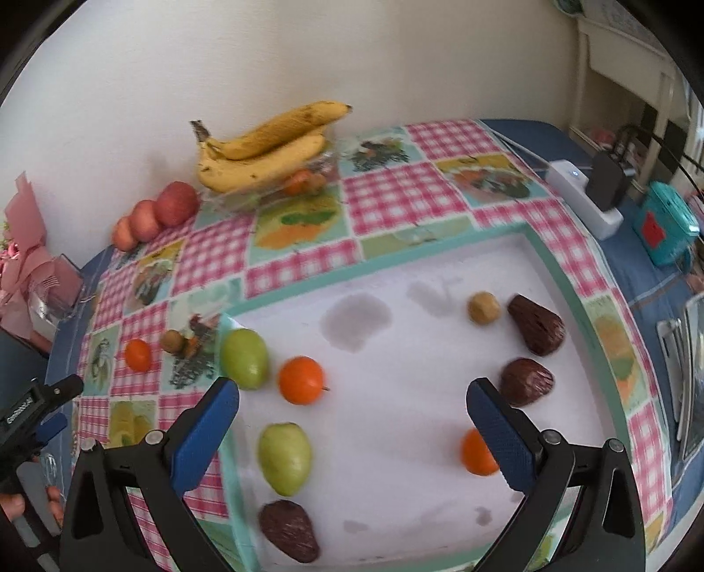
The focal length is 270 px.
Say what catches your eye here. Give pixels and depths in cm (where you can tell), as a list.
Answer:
- white charger [584,198]
- teal box [665,228]
- white tray [396,440]: 17.0 cm

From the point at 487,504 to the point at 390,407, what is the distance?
4.21 inches

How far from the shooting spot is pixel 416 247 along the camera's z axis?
211mm

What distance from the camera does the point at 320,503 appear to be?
15.6cm

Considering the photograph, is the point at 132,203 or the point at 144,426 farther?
the point at 132,203

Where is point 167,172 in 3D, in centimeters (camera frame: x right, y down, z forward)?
(-34.8, -24.6, 38.2)

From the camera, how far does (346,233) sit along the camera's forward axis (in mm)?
269

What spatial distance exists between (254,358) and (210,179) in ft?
0.78

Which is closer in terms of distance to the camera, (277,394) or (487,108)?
(277,394)

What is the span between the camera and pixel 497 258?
22.0 cm

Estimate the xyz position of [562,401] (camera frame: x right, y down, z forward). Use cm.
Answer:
(16.2, 7.6, 14.9)

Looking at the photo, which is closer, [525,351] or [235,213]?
[525,351]

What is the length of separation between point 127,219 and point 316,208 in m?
0.41

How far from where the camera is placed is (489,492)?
0.13m

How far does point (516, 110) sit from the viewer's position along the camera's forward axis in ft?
1.12

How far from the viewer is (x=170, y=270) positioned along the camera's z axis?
1.049ft

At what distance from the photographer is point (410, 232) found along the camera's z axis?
9.88 inches

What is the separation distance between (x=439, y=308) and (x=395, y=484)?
5.51 inches
